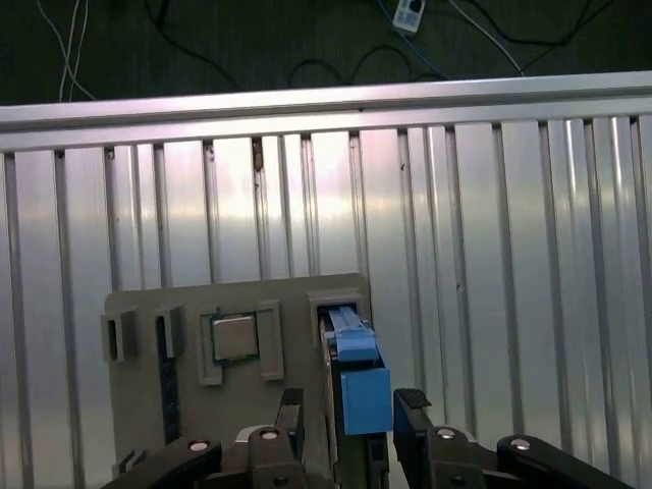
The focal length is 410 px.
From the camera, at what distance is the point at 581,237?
0.336 meters

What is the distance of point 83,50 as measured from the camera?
1.164 metres

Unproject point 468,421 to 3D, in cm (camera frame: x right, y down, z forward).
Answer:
(11.8, 14.1, 33.0)

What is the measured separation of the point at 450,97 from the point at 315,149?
0.120 m

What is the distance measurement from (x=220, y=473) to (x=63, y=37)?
1.461 metres

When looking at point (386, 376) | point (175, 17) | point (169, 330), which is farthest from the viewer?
point (175, 17)

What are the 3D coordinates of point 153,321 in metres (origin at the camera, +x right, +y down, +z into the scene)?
(-0.124, 0.051, 0.292)

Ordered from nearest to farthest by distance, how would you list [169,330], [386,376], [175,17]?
[386,376] → [169,330] → [175,17]

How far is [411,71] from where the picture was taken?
1.179m

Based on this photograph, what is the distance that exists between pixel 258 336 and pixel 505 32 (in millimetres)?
1281

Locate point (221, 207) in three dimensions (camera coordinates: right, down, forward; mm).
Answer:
(-83, -35, 326)

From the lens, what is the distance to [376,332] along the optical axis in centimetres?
32.7

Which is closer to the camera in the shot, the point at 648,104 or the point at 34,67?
the point at 648,104

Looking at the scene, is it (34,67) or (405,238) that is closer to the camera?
(405,238)

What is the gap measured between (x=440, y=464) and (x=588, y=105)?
353mm

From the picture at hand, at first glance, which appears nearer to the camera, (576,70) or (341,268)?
(341,268)

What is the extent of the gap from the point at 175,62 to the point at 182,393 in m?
1.121

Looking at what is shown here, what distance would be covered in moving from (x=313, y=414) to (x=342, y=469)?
0.150 metres

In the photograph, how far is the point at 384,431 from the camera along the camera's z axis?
16.9 cm

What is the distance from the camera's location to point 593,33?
1.206 metres

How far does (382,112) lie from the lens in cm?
33.1

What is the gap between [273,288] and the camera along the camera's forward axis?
31.8 centimetres

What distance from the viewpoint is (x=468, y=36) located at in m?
1.185
